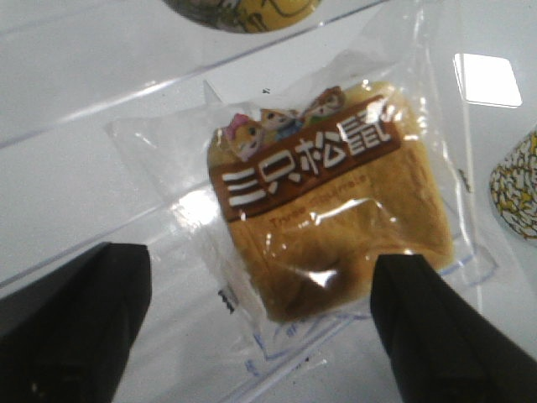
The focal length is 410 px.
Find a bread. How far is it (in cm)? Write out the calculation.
Position in the image: (310, 238)
Endpoints: (231, 233), (430, 169)
Apparent size = √((430 - 231)² + (233 - 169)²) = 209 px
Real size ≈ 7.1 cm
Depth = focal length · real size / apparent size = 410 · 7.1 / 209 = 13.9 cm
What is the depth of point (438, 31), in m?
0.454
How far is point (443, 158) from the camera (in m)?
0.142
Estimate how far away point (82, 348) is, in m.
0.071
